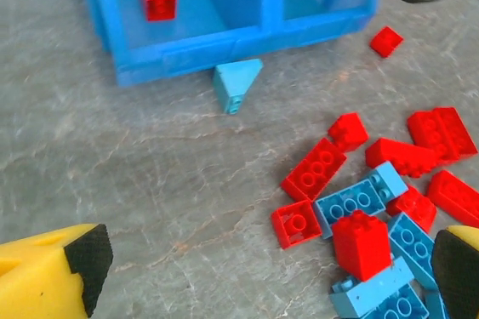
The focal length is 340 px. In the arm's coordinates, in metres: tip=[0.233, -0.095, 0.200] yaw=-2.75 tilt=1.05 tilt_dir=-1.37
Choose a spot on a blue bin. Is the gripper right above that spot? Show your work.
Blue bin: pixel (248, 5)
Going straight down, the gripper lands at: (193, 295)
Error right in the picture ≈ 0.018 m
Error up in the picture ≈ 0.256 m
Picture right, in the arm's axes = (cos(yaw), sin(yaw)) = (cos(-2.75), sin(-2.75)) = (-0.924, -0.382)
Picture up, in the arm's axes = (-sin(yaw), cos(yaw)) = (0.382, -0.924)
Move = error right * picture right + error up * picture up = 0.018 * (-0.924, -0.382) + 0.256 * (0.382, -0.924) = (0.081, -0.243) m
New position = tip + move = (0.233, -0.095) + (0.081, -0.243) = (0.314, -0.338) m
Distance to move = sqrt(0.081^2 + (-0.243)^2) = 0.256 m
Lined up (within 0.02 m)? 0.256 >= 0.02, so no
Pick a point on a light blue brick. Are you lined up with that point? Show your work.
Light blue brick: pixel (360, 196)
Going straight down, the gripper lands at: (193, 295)
Error right in the picture ≈ 0.144 m
Error up in the picture ≈ 0.085 m
Picture right, in the arm's axes = (cos(yaw), sin(yaw)) = (cos(-2.75), sin(-2.75)) = (-0.924, -0.382)
Picture up, in the arm's axes = (-sin(yaw), cos(yaw)) = (0.382, -0.924)
Move = error right * picture right + error up * picture up = 0.144 * (-0.924, -0.382) + 0.085 * (0.382, -0.924) = (-0.101, -0.134) m
New position = tip + move = (0.233, -0.095) + (-0.101, -0.134) = (0.132, -0.229) m
Distance to move = sqrt((-0.101)^2 + (-0.134)^2) = 0.168 m
Lined up (within 0.02 m)? 0.168 >= 0.02, so no
